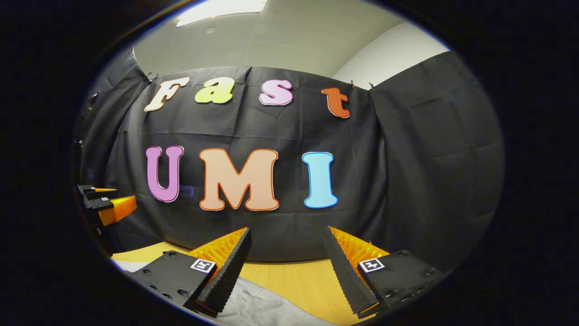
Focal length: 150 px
What depth would a depth sensor at the camera report for the point at (244, 75)? -> 722 mm
Quick one: depth of the table at (298, 275)? -> 456 mm
is the point at (382, 112) further away than 390 mm from cam
(Y/N) -> Y
If I'm looking through this camera, how far away is the point at (288, 276)? -> 450 mm
distance from the table at (298, 275) to the point at (217, 79)? -> 1251 mm
